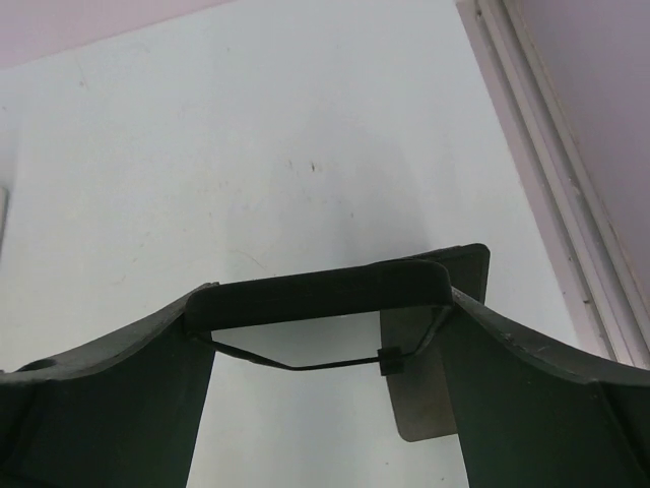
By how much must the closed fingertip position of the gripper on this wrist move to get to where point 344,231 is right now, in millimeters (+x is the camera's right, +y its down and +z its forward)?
(14, -30, 196)

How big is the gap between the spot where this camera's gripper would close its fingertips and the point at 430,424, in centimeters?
18.9

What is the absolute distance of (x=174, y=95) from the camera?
425mm

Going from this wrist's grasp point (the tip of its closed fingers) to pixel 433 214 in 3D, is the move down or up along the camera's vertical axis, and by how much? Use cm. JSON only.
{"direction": "up", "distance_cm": 4.5}

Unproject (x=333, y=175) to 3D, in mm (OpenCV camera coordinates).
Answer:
(4, -65, 363)

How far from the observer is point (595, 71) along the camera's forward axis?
32.7 cm

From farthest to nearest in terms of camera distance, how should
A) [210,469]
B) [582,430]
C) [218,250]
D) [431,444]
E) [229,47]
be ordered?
[229,47] → [218,250] → [210,469] → [431,444] → [582,430]

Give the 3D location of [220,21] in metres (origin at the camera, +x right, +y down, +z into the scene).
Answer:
(-0.123, -0.255, 0.446)

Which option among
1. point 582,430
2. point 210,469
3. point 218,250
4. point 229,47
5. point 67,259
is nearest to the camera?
point 582,430

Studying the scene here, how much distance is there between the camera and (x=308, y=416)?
30.4 cm

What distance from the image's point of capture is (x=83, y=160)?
42.0 centimetres

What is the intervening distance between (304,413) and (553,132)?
342 millimetres

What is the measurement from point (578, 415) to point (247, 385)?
291 mm

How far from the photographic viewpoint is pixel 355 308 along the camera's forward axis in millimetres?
103

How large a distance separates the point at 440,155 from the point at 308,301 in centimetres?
28.5

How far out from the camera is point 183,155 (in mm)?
399

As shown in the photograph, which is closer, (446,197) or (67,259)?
(446,197)

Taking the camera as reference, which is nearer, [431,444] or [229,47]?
[431,444]

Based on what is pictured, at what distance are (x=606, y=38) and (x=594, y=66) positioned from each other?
25 millimetres

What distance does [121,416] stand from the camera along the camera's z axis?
79 mm

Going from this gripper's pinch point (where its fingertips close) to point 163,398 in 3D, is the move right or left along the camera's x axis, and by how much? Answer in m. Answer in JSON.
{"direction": "left", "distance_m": 0.040}

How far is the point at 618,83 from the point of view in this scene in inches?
11.99

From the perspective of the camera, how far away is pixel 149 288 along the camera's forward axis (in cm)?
36.1

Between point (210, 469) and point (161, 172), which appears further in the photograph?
point (161, 172)

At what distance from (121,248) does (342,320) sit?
33.9 cm

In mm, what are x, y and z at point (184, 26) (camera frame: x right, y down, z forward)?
(-167, -253, 453)
